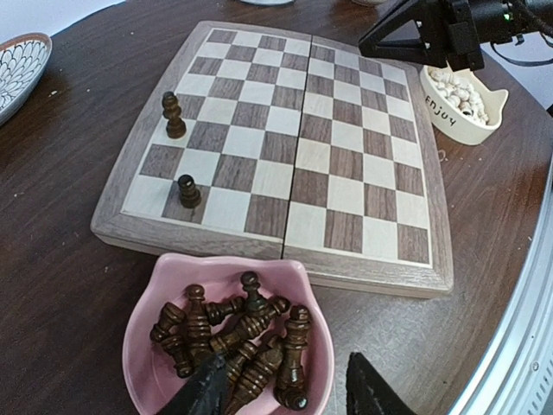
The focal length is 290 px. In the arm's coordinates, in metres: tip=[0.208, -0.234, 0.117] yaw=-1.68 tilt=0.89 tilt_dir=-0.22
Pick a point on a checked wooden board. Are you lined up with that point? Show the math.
Checked wooden board: at (306, 149)
Where the gripper would land if lowered straight down: (269, 359)
Error right in the picture: about 0.025 m
Error up in the picture: about 0.159 m
Picture right, in the arm's axes = (cos(yaw), sin(yaw)) = (cos(-1.68), sin(-1.68)) = (-0.109, -0.994)
Picture up, in the arm's axes = (-sin(yaw), cos(yaw)) = (0.994, -0.109)
Move = error right * picture right + error up * picture up = 0.025 * (-0.109, -0.994) + 0.159 * (0.994, -0.109) = (0.155, -0.042) m
New position = tip + move = (0.208, -0.234) + (0.155, -0.042) = (0.363, -0.276) m
Length of the move = sqrt(0.155^2 + (-0.042)^2) = 0.161 m
Lined up (within 0.02 m)? 0.161 >= 0.02, so no
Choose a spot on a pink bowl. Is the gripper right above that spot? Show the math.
Pink bowl: at (152, 382)
Where the gripper would land if lowered straight down: (269, 359)
Error right in the picture: about -0.076 m
Error up in the picture: about -0.023 m
Picture right, in the arm's axes = (cos(yaw), sin(yaw)) = (cos(-1.68), sin(-1.68)) = (-0.109, -0.994)
Picture up, in the arm's axes = (-sin(yaw), cos(yaw)) = (0.994, -0.109)
Move = error right * picture right + error up * picture up = -0.076 * (-0.109, -0.994) + (-0.023) * (0.994, -0.109) = (-0.015, 0.078) m
New position = tip + move = (0.208, -0.234) + (-0.015, 0.078) = (0.193, -0.156) m
Length of the move = sqrt((-0.015)^2 + 0.078^2) = 0.079 m
Lined up (within 0.02 m)? 0.079 >= 0.02, so no
